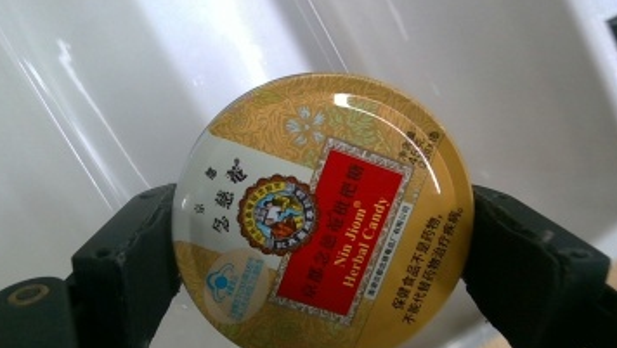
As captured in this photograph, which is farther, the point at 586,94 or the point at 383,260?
the point at 586,94

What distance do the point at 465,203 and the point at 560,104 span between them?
0.230ft

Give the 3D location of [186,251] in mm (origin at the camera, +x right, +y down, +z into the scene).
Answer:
(-25, 16, 76)

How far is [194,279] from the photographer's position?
77 millimetres

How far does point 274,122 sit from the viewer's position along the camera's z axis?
0.241ft

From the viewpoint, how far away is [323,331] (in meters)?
0.080

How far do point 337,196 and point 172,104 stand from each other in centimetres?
15.2

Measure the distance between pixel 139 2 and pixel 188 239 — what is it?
0.559 ft

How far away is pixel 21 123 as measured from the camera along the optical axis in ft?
0.607

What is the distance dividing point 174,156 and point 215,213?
0.137 m

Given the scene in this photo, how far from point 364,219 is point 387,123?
1.9cm

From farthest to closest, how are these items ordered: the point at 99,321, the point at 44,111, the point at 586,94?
the point at 44,111 → the point at 586,94 → the point at 99,321

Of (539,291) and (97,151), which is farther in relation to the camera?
(97,151)

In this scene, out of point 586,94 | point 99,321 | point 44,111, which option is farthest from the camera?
point 44,111

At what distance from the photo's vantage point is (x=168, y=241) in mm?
79

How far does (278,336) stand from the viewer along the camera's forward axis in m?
0.079

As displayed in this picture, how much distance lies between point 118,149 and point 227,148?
148 millimetres

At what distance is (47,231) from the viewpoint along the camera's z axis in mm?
188

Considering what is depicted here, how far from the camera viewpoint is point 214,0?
7.96 inches

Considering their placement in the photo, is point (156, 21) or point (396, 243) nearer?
point (396, 243)

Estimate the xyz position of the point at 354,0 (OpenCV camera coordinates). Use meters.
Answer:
(0.024, -0.091, 0.203)

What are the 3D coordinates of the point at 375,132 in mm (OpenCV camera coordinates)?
(13, -8, 75)

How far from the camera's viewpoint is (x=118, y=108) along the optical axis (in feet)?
0.636
